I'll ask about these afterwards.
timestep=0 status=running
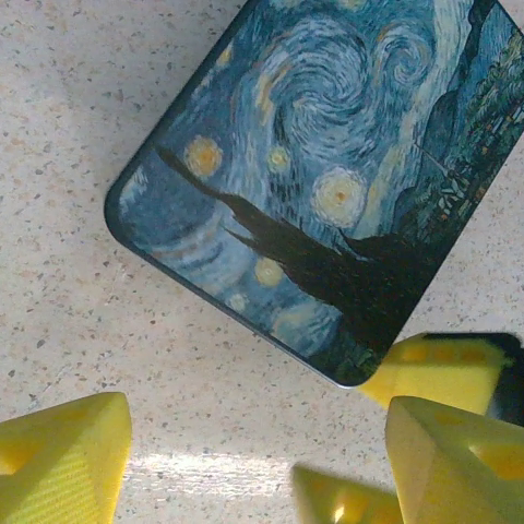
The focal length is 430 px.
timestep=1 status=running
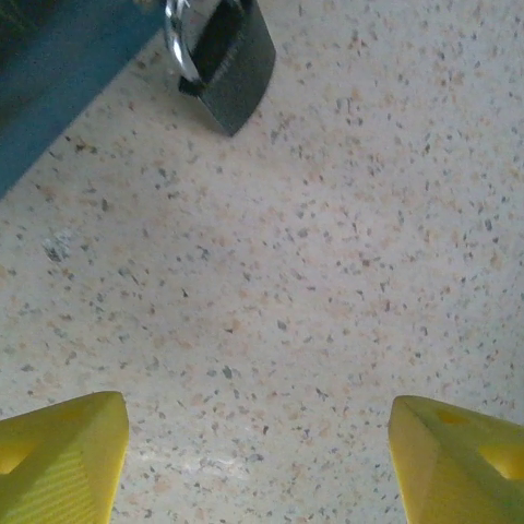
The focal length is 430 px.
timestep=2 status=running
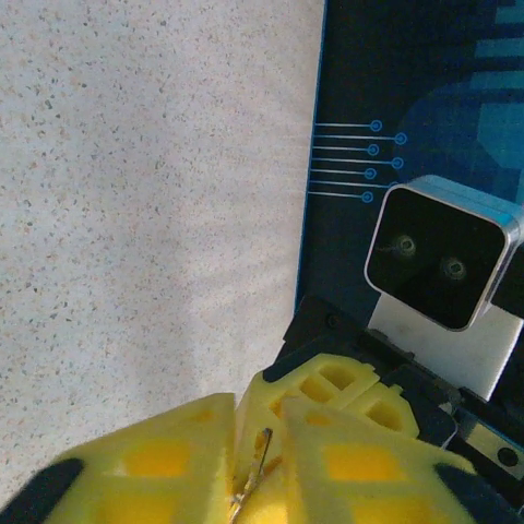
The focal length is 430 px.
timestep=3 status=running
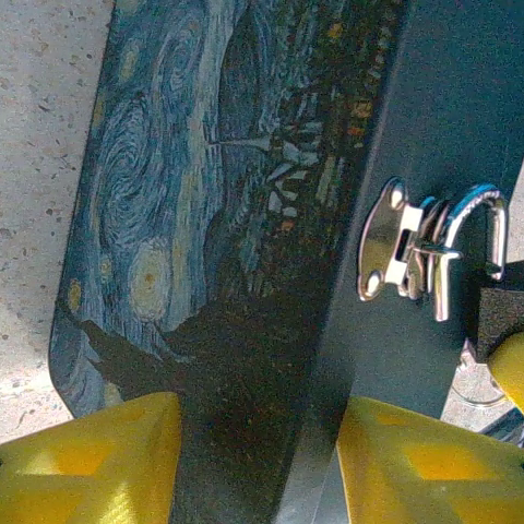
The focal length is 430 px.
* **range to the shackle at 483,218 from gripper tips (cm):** 6.9
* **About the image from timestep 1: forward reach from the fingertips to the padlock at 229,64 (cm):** 5.7
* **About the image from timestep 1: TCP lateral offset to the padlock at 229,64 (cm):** 0.8 to the left
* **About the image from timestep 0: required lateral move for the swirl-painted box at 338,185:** right
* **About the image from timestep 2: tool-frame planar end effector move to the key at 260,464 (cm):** 0.1 to the right; 1.9 down
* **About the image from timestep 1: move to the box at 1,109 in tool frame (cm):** 4.5 to the left; 6.3 up; 0.9 forward
